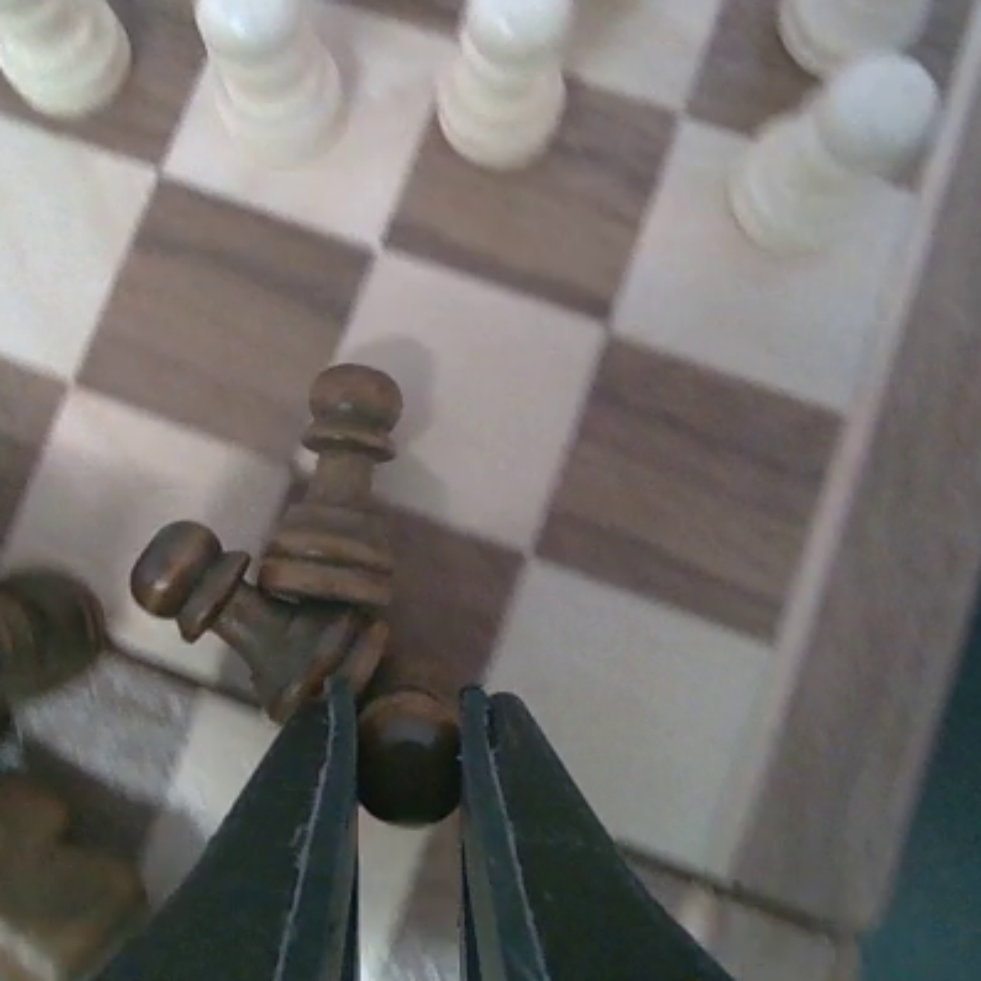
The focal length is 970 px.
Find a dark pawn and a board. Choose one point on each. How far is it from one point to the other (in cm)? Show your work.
Dark pawn: pixel (329, 552), depth ~ 10.4 cm
Board: pixel (661, 416), depth ~ 11.9 cm
Offset in the image plane ~ 4.2 cm
Depth offset = 11.9 - 10.4 = 1.5 cm
Total distance = sqrt(offset in the image plane**2 + depth offset**2) = sqrt(4.2**2 + 1.5**2) = 4.5 cm
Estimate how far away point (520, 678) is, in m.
0.115
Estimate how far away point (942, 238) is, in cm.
12.0
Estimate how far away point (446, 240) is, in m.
0.123
